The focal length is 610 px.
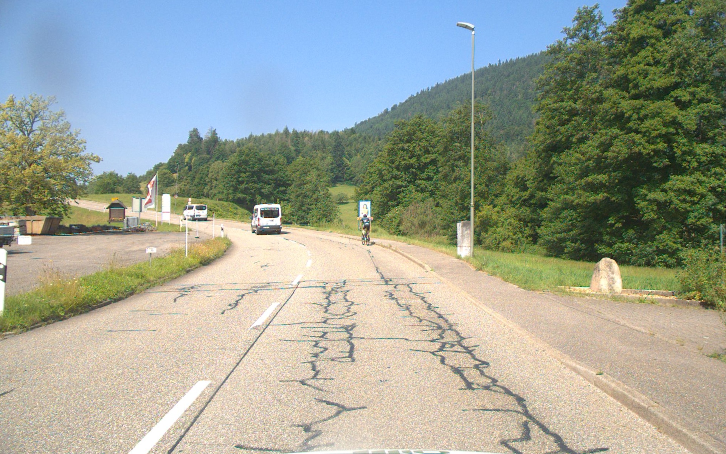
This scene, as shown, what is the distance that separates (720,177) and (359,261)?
3021 cm

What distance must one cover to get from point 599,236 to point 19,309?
146ft

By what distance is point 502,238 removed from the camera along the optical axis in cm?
6275

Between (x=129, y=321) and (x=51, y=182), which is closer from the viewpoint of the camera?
(x=129, y=321)

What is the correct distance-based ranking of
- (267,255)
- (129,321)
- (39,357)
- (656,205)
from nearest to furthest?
(39,357), (129,321), (267,255), (656,205)

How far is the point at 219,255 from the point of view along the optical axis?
26380 millimetres

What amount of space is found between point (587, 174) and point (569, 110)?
48.1 feet

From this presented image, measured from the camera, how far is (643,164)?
43.1 metres

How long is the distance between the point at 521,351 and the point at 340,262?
14.8 metres

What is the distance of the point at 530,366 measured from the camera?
20.7 feet

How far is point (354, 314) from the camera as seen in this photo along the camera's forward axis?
986 cm

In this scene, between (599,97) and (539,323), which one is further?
(599,97)

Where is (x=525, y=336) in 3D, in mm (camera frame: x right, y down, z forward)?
(2020, 1390, 7867)

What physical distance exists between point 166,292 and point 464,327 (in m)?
8.34

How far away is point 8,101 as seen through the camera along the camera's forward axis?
47504 millimetres

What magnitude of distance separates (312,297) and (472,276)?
478 cm

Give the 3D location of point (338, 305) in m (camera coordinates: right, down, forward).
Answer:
(-0.55, 1.41, 10.98)

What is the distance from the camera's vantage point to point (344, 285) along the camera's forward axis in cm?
1434

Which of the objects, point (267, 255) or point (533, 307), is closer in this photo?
point (533, 307)

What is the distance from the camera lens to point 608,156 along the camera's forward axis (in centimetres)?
4190

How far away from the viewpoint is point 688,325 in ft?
29.6

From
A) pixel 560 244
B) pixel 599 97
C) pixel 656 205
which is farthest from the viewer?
pixel 560 244

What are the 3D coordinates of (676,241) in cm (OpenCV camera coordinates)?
(2054, 115, 4075)
